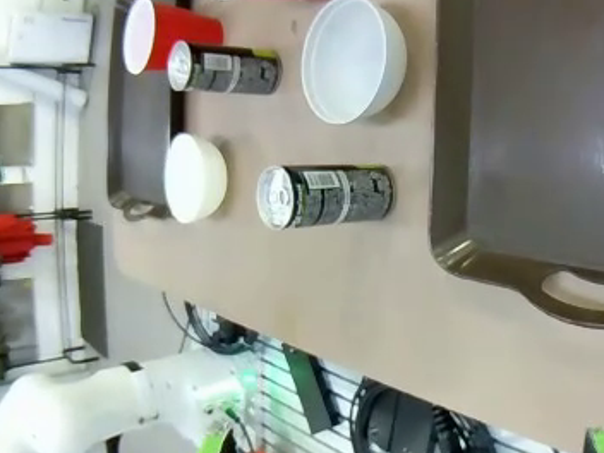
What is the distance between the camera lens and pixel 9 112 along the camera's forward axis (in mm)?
4048

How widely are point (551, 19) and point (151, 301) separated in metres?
3.33

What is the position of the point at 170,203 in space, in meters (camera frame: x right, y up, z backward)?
(-0.176, 0.032, -0.822)

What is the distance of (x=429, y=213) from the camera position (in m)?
0.48

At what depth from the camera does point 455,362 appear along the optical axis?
0.51 meters

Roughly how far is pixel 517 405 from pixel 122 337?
3.83 meters

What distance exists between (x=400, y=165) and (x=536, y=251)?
158 mm

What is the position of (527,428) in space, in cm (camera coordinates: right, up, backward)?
(17.5, -15.8, -44.8)

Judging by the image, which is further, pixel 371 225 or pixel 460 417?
pixel 460 417

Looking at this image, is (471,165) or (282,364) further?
(282,364)

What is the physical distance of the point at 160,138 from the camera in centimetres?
95.4

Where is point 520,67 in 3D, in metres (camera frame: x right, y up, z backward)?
(0.159, 0.120, -0.432)

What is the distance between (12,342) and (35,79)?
6.107ft

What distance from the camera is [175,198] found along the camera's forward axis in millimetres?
811

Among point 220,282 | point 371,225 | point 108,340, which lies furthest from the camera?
point 108,340

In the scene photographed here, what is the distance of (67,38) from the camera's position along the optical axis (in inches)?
163.49

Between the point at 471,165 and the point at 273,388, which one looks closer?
the point at 471,165

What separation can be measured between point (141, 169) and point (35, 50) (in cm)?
360.7

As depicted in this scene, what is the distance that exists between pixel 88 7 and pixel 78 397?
404.6 centimetres

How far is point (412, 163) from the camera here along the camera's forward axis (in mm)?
535

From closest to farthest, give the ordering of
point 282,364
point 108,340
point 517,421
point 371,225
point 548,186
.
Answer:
point 548,186 → point 517,421 → point 371,225 → point 282,364 → point 108,340

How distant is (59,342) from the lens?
4.37 meters

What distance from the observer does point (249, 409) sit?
1.06m
